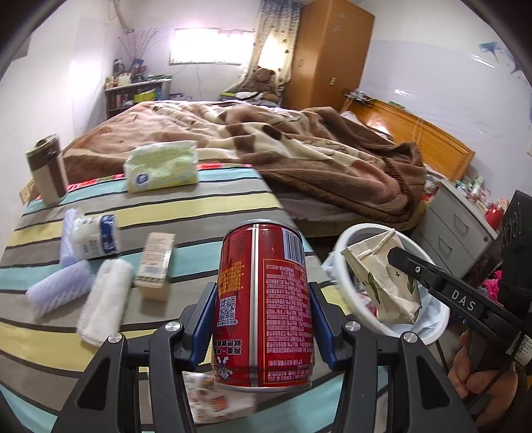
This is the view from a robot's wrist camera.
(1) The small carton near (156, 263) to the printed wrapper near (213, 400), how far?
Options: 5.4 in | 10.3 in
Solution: 5.4 in
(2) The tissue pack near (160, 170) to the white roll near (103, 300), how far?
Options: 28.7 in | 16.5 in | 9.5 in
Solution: 9.5 in
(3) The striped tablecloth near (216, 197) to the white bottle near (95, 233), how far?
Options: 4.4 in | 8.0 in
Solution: 8.0 in
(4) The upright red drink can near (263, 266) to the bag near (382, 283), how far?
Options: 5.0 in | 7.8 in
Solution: 5.0 in
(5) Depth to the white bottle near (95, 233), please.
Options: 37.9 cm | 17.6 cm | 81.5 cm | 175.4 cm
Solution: 17.6 cm
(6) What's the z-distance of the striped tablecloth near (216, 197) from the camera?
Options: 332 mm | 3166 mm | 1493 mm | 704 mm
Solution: 332 mm
